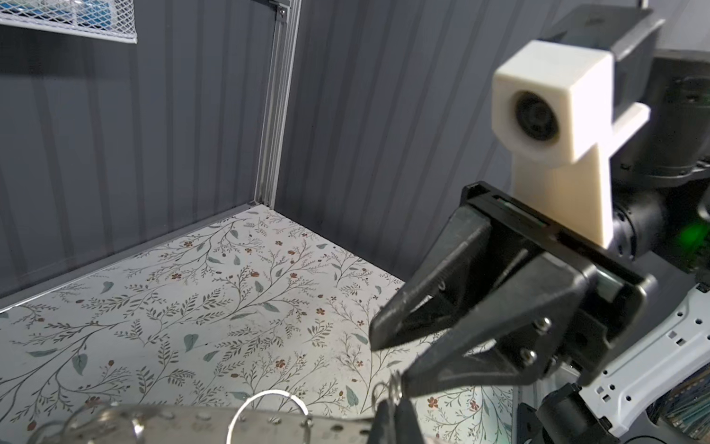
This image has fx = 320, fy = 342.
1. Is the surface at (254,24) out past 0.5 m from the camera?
Yes
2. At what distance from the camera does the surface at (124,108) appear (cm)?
The depth is 55.2 cm.
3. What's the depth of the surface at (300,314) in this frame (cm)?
I'd say 59.4 cm.
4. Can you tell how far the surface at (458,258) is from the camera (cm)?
Maybe 15.0 cm.
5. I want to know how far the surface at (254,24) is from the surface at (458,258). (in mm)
Somewhere around 709 mm.
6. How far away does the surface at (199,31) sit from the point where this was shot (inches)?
It's roughly 23.7 in from the lens.
